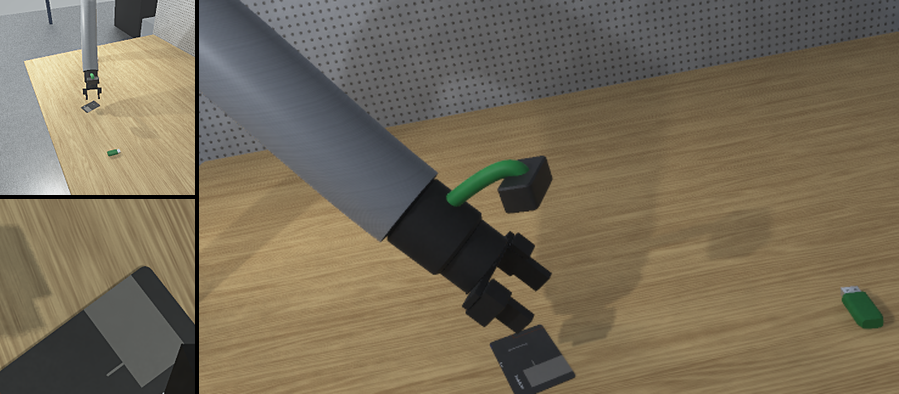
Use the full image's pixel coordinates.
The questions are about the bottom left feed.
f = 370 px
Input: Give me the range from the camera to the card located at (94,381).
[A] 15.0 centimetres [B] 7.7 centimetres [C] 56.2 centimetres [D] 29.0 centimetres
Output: [A] 15.0 centimetres
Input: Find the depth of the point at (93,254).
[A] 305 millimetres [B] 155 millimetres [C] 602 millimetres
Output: [B] 155 millimetres
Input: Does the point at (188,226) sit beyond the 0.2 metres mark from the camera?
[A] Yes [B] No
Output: [B] No
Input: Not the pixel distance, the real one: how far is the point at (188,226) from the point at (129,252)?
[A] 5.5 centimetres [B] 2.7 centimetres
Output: [B] 2.7 centimetres
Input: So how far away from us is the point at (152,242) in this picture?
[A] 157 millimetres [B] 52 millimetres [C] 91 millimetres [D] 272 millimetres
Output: [A] 157 millimetres
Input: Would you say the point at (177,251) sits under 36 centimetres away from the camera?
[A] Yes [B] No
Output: [A] Yes
